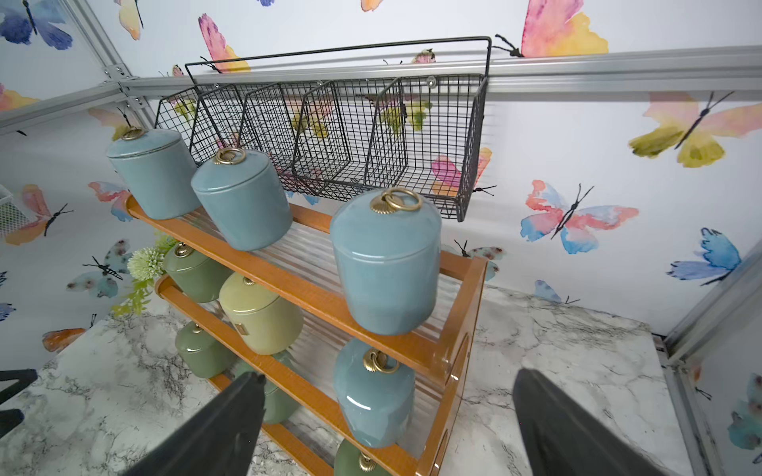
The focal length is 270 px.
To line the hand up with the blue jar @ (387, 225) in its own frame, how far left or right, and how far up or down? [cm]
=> 0.3 centimetres to the left, 2.2 centimetres up
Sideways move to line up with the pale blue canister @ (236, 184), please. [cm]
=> 14.0 centimetres to the left
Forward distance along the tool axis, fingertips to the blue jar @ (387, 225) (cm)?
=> approx. 8.3 centimetres
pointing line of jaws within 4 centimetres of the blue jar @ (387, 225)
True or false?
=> true
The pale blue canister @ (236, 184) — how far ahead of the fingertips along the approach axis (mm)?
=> approx. 174 millimetres
